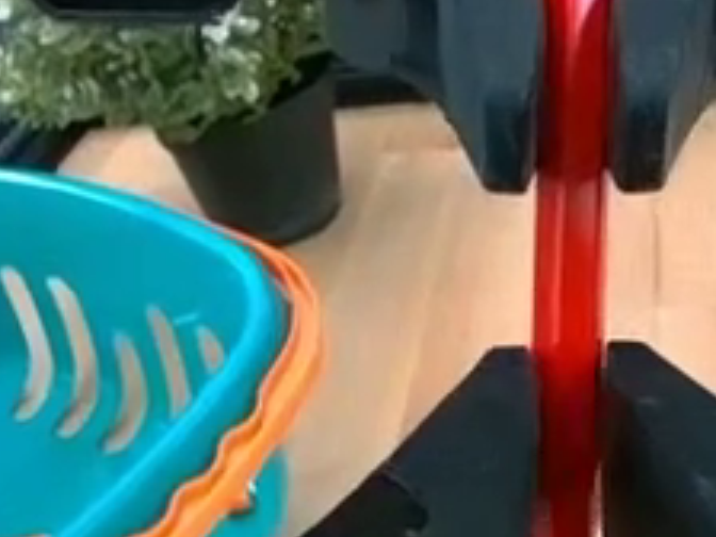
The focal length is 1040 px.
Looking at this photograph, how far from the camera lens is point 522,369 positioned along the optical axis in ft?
0.315

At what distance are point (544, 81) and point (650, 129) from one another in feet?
0.040

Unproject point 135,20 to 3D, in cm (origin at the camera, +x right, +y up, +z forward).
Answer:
(-3.9, 4.4, 18.7)

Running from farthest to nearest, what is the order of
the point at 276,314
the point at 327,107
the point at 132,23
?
the point at 327,107 > the point at 276,314 > the point at 132,23

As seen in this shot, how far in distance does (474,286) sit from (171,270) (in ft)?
0.457

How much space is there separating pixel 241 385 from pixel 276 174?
0.632 feet

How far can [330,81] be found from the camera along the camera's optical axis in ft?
1.529

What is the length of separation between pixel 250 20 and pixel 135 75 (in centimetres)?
4.9

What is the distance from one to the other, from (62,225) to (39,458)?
94 millimetres

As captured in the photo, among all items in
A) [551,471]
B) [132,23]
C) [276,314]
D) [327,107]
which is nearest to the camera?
[551,471]

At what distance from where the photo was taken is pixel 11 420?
438mm

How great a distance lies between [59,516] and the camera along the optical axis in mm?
392

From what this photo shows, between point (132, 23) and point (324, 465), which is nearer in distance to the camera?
point (132, 23)

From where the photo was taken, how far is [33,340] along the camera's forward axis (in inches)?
17.34

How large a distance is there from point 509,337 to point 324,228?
0.425 feet

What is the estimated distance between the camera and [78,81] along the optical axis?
15.54 inches

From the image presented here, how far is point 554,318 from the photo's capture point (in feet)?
0.325

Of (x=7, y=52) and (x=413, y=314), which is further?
(x=413, y=314)

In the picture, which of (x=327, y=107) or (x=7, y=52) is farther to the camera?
(x=327, y=107)

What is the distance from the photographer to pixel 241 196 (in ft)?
1.540

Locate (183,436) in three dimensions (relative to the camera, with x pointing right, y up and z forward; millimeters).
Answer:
(-43, -42, 273)

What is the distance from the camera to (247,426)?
280 millimetres

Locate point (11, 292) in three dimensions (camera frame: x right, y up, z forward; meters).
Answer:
(-0.137, -0.009, 0.431)
